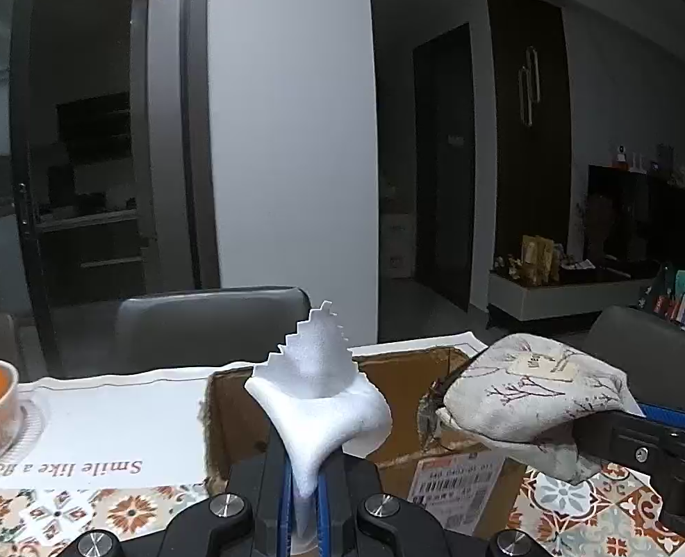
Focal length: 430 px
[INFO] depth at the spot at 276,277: 152cm
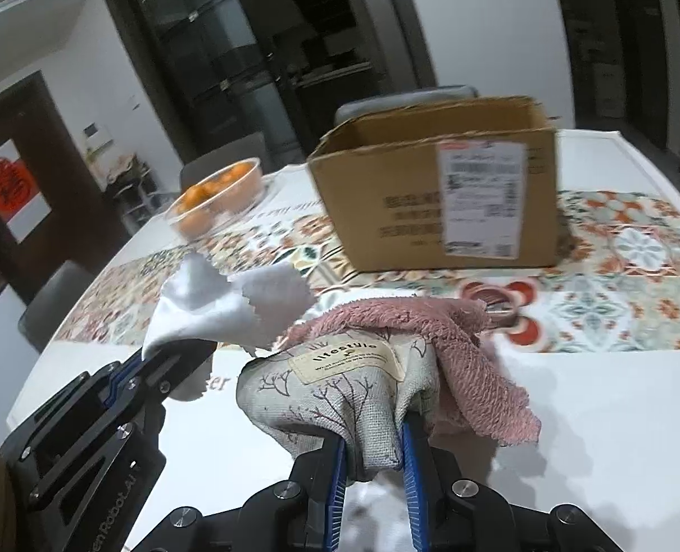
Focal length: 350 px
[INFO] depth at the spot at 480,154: 26cm
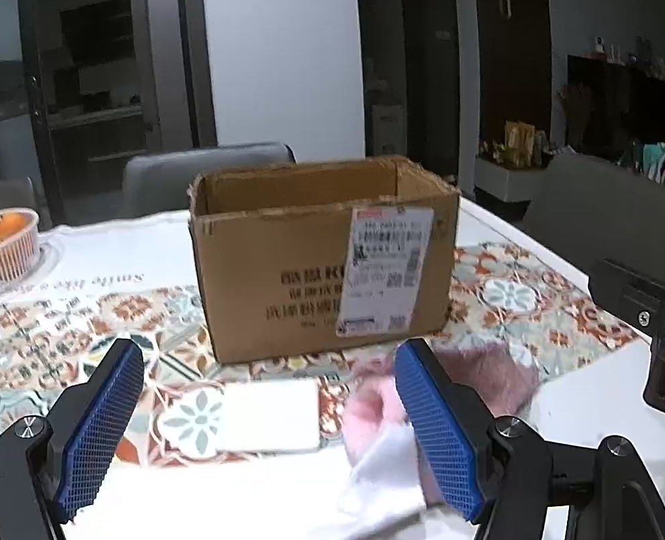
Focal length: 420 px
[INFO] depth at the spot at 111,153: 303cm
